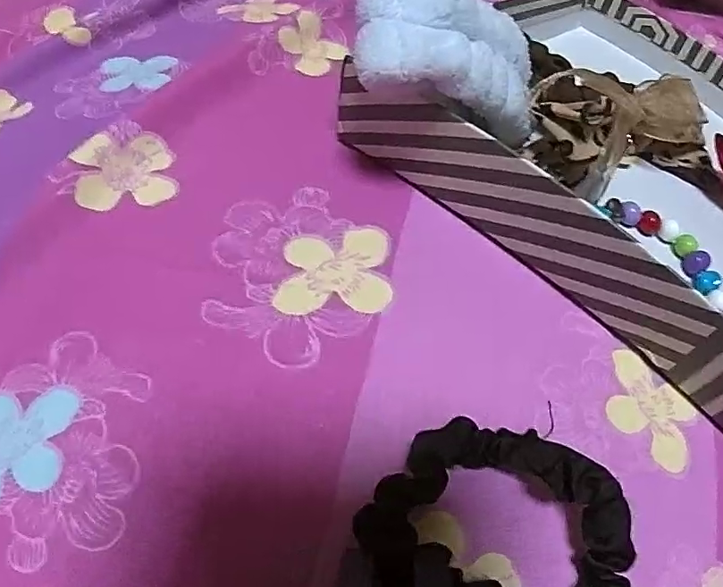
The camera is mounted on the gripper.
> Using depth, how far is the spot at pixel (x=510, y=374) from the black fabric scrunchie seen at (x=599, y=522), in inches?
Approximately 2.1 inches.
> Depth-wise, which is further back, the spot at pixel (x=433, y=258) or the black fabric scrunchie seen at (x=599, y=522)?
The spot at pixel (x=433, y=258).
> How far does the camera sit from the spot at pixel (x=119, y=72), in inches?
Approximately 9.2 inches.
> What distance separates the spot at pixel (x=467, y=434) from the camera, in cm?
Approximately 13.1 centimetres.
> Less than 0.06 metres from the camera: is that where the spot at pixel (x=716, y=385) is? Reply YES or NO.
NO.
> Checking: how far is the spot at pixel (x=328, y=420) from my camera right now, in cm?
Approximately 14.2 centimetres.
